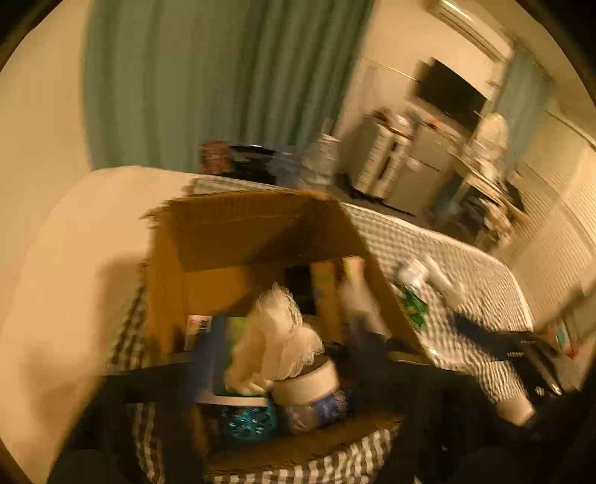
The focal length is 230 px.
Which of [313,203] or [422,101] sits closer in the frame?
[313,203]

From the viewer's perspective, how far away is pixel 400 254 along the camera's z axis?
1.514 ft

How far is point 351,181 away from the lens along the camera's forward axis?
1765 mm

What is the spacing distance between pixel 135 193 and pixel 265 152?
1.676m

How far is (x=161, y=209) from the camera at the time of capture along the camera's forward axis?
0.714 feet

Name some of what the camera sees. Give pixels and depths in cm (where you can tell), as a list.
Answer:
- yellow-green carton (326, 294): 26.4 cm
- open cardboard box (238, 227): 27.6 cm
- crumpled white cloth (278, 335)
- blue patterned tub (248, 421): 20.5 cm
- white-lidded jar (309, 384): 20.5 cm

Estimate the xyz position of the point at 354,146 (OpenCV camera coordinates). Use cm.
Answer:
(56.0, -92.1, 173.9)

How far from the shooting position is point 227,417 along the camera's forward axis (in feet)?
0.666

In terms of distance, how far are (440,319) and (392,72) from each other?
6.084 feet

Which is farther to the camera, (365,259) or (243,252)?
(243,252)

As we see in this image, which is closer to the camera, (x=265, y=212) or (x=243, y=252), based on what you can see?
(x=265, y=212)

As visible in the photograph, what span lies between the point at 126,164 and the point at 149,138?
0.145m

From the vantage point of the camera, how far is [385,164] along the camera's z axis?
150.0 cm

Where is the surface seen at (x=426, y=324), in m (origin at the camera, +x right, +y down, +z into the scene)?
(0.260, 0.132, 0.363)

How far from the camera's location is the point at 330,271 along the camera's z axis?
10.44 inches

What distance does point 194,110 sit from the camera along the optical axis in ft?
2.986

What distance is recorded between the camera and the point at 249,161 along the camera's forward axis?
1635 millimetres

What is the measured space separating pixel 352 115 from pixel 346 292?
6.022 feet
